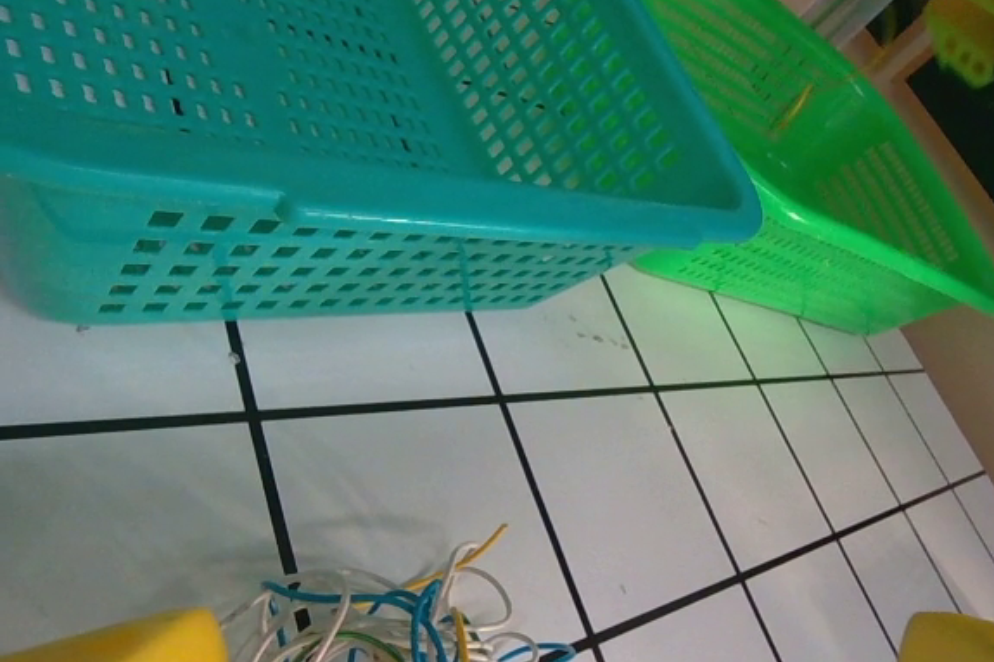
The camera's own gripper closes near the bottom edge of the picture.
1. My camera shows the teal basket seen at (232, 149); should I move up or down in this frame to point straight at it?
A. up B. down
A
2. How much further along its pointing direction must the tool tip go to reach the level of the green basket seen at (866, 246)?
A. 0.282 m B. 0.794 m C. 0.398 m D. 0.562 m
A
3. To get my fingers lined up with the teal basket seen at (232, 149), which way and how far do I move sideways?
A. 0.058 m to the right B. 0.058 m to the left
B
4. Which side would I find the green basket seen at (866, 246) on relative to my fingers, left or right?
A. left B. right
B
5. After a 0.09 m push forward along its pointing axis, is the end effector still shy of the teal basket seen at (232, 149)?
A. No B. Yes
A
